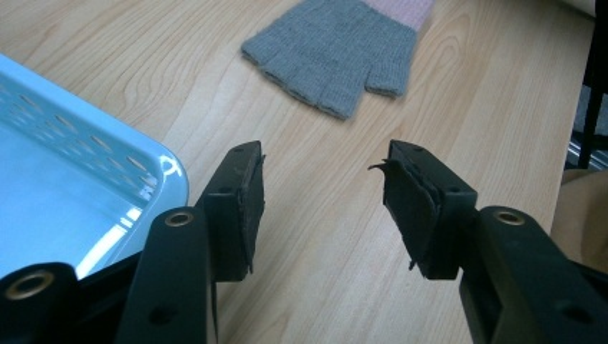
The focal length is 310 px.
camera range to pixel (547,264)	2 inches.
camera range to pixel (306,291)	6 inches.
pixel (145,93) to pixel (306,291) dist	6 inches.
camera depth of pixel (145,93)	8 inches.
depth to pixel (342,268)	7 inches.
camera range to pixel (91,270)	6 inches.
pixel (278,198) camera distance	7 inches.
